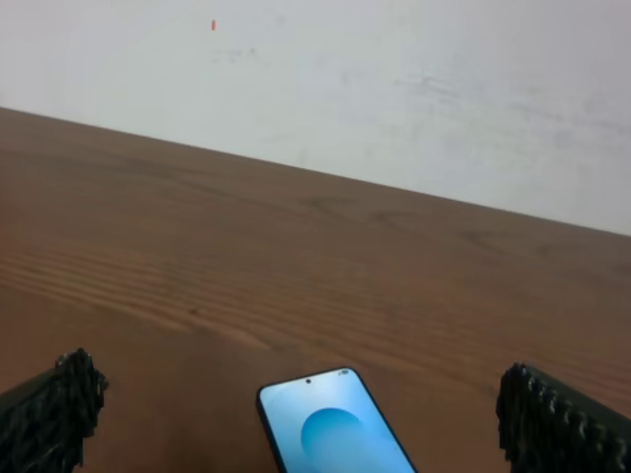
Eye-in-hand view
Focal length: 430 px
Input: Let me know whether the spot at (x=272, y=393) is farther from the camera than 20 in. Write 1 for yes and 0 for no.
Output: 0
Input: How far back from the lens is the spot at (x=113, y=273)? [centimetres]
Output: Approximately 35.3 cm.
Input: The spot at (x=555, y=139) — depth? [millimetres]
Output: Approximately 566 mm.
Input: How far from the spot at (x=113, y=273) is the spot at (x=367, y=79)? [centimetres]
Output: Approximately 38.1 cm.
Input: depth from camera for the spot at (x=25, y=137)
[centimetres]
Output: Approximately 53.8 cm.
